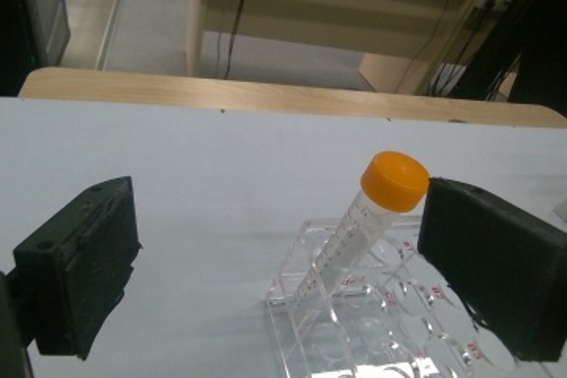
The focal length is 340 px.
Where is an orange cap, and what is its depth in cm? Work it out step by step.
Location: (394, 178)
Opposite edges: (369, 165), (421, 197)
Span in the image = √((421 − 369)² + (197 − 165)²) = 61 px
Physical span ≈ 2.0 cm
Distance from the camera = focal length × physical span ÷ span in the image = 340 × 2.0 ÷ 61 = 11.1 cm
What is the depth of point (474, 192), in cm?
8.7
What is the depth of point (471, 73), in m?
1.325
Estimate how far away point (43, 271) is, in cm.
6.1
